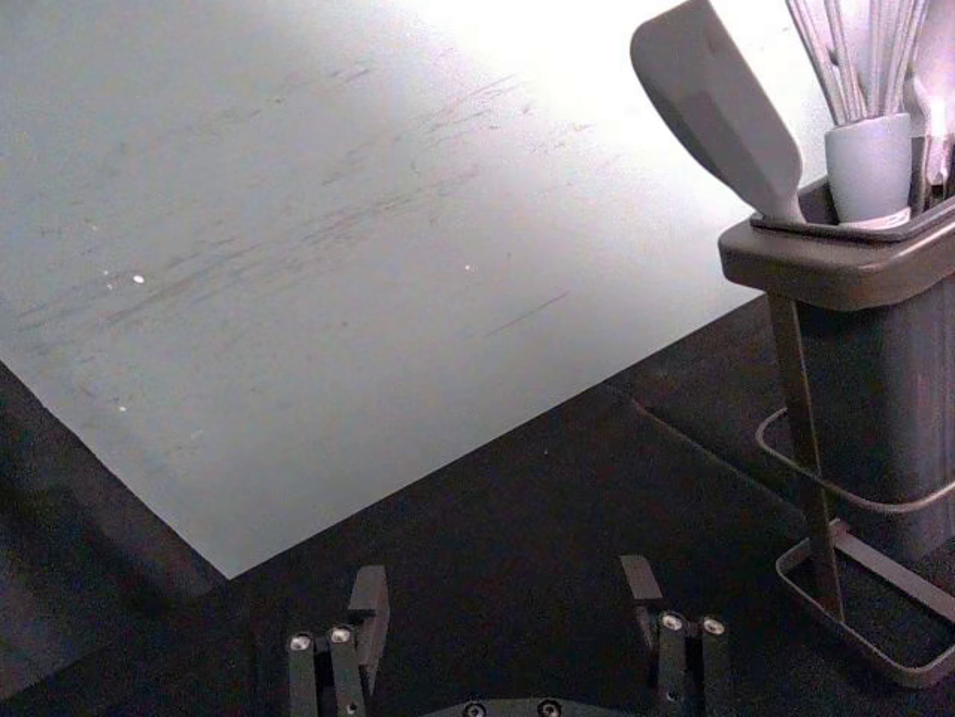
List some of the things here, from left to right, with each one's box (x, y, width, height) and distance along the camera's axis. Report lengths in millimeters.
- gray spatula: [631, 0, 173, 223], 202 mm
- whisk: [786, 0, 142, 125], 219 mm

